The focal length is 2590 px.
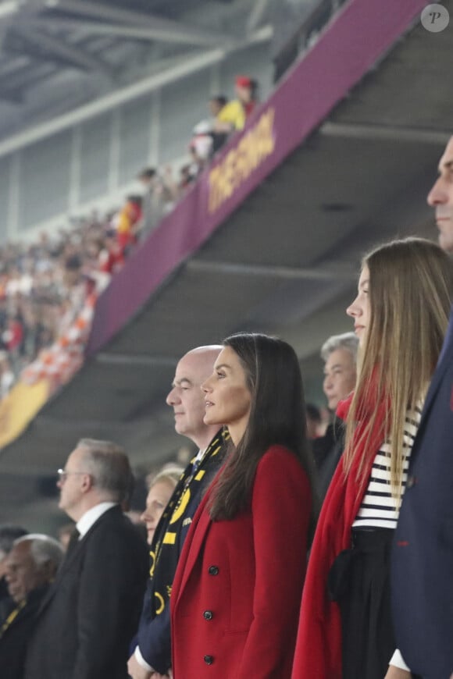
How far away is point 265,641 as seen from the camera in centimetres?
608

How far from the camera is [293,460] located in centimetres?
657

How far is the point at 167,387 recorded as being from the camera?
2947 centimetres

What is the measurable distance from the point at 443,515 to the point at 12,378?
2841 centimetres

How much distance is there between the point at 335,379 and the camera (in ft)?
30.2

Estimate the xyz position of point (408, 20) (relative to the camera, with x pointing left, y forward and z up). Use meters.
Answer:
(-0.75, 10.71, 1.32)

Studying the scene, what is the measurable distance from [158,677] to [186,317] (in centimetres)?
1563

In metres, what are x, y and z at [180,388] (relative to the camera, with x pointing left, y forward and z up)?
(0.14, 7.86, -0.15)

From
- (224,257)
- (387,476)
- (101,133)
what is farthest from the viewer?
(101,133)

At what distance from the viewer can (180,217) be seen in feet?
66.8

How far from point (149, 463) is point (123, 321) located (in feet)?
36.3

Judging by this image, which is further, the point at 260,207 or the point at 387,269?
the point at 260,207

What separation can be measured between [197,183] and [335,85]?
272 inches

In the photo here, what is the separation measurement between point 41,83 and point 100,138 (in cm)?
308

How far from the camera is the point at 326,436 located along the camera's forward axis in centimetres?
837

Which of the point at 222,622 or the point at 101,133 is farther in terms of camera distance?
the point at 101,133

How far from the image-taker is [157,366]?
26937 mm

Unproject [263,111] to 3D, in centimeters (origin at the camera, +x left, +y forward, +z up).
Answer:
(-23, 1616, 142)

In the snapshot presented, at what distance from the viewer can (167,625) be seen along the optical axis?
7289mm

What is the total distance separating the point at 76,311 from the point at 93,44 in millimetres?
18125

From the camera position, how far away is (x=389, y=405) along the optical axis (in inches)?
214

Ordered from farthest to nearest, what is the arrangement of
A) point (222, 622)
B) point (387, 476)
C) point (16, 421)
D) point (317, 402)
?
point (16, 421), point (317, 402), point (222, 622), point (387, 476)

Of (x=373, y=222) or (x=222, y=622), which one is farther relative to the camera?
(x=373, y=222)
